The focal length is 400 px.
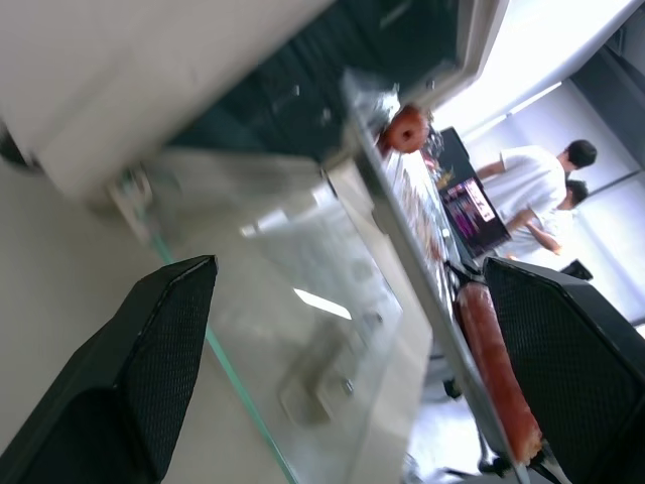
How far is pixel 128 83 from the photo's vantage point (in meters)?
0.12

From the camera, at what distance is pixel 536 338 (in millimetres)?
77

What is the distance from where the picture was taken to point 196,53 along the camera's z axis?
0.11m

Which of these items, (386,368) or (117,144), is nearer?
(117,144)

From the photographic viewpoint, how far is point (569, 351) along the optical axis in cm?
6.8

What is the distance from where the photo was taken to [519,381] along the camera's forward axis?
84mm

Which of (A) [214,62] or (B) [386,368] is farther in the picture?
(B) [386,368]

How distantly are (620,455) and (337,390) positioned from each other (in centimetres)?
18.4

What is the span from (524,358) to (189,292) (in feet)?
0.23

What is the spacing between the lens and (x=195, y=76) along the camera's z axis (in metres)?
0.12

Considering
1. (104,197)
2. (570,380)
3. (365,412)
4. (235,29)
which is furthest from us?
(365,412)

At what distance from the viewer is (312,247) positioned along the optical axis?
0.30m

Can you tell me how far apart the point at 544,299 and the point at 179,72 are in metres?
0.11

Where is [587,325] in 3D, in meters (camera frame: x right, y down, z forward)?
(0.044, 0.013, 0.065)

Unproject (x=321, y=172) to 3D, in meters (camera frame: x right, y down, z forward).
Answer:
(0.000, -0.065, 0.364)

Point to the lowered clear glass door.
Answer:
(302, 301)

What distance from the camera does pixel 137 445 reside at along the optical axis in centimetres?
6.2

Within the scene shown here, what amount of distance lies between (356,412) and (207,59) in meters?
0.20
